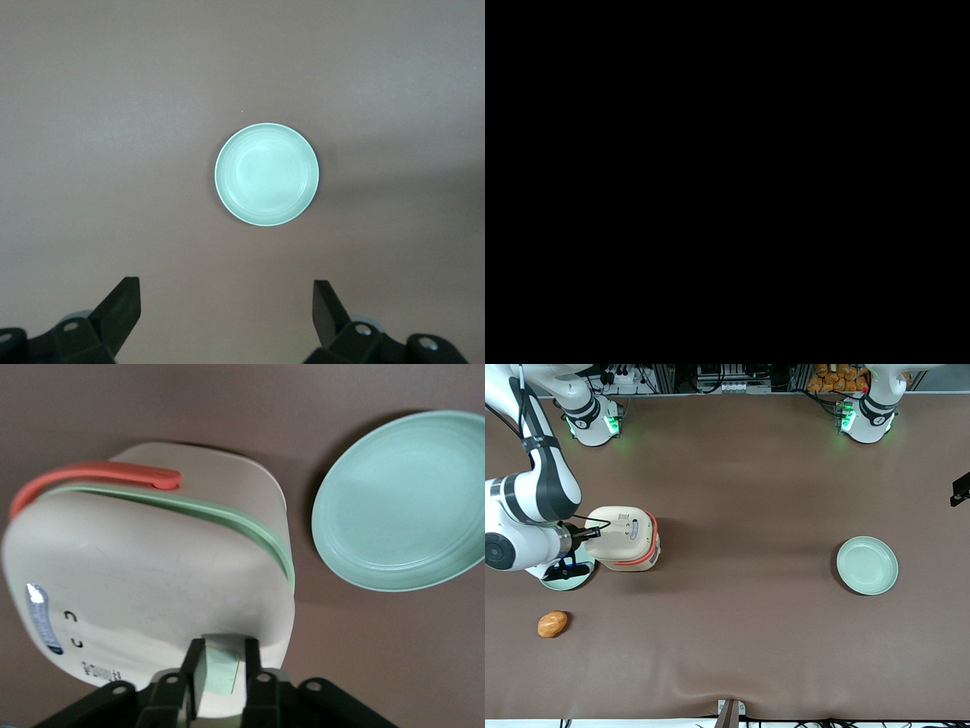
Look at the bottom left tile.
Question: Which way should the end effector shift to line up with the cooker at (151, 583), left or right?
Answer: left

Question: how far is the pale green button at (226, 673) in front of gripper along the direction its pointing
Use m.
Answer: 0.027 m

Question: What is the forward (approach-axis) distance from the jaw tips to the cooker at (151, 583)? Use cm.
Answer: 1.1 cm

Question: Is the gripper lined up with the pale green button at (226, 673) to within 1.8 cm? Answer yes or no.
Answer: no

